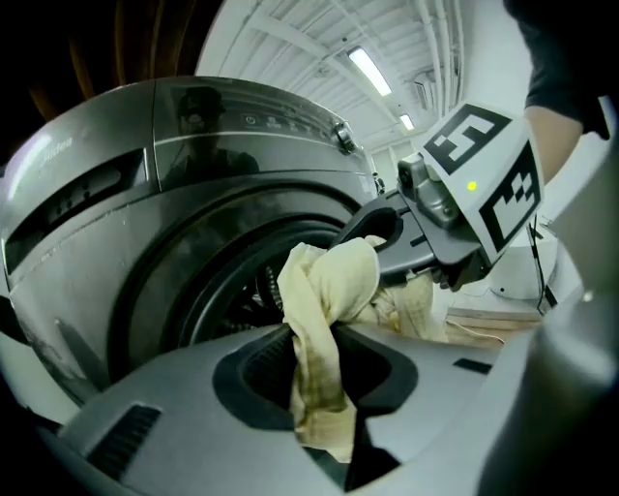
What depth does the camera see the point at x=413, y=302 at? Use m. Around 0.092 m.
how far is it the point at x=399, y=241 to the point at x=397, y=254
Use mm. The distance is about 11 mm.
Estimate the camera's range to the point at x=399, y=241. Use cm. About 9.5 cm.
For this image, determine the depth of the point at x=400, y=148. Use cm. Around 359.1 cm.
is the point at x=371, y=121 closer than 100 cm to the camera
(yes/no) No.
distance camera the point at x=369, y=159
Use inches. The point at x=369, y=159 sits about 171.9 in away.
